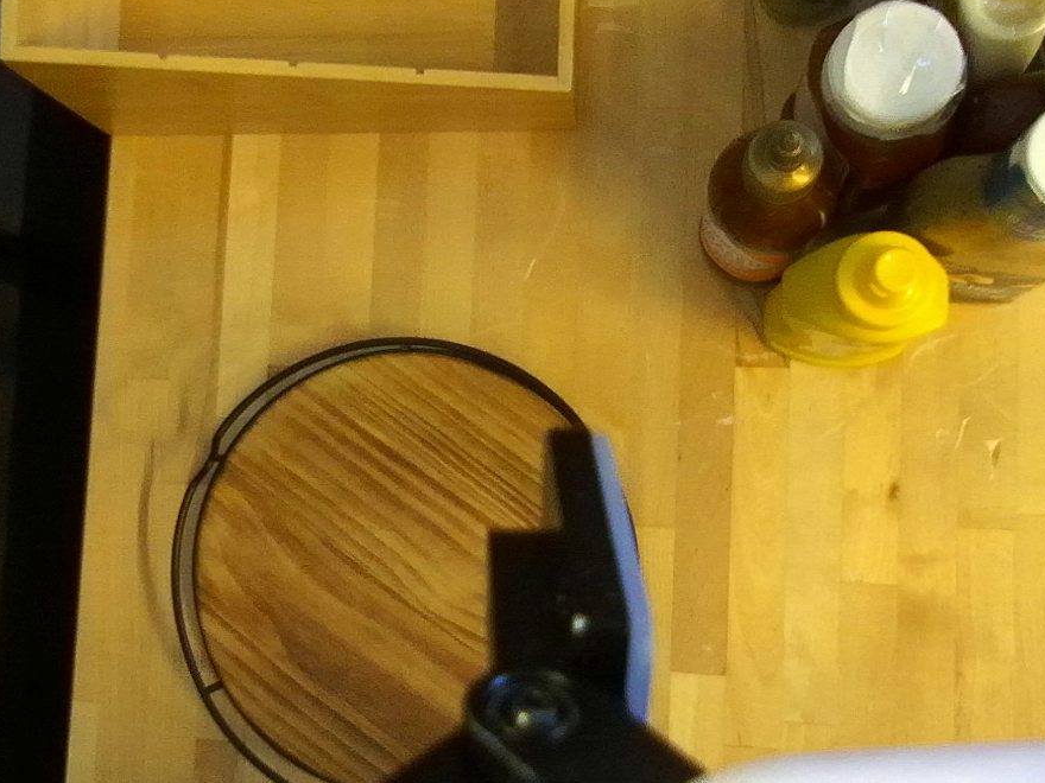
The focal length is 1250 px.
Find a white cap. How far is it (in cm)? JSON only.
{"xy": [898, 57], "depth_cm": 51.1}
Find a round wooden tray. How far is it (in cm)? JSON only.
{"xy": [375, 462], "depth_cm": 65.4}
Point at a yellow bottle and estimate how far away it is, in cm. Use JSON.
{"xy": [859, 297], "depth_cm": 51.7}
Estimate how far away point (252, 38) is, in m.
0.701
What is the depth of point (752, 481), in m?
0.650
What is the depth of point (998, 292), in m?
0.596
